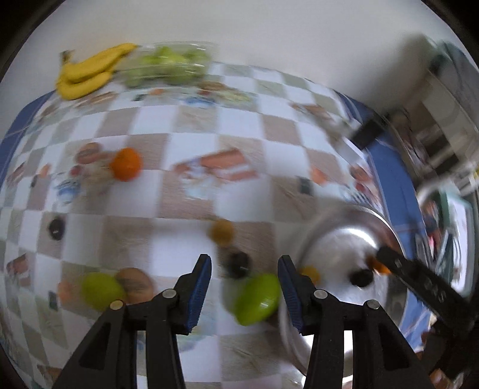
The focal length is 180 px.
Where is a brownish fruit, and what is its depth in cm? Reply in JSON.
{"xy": [221, 232], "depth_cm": 17.5}
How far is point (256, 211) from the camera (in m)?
0.212
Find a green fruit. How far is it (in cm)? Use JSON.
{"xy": [257, 299], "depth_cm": 14.7}
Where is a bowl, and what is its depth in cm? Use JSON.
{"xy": [338, 239], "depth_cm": 21.8}
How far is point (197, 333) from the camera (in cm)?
15.2
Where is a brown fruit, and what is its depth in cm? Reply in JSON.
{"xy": [136, 283], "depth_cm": 15.7}
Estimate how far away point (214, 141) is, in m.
0.235
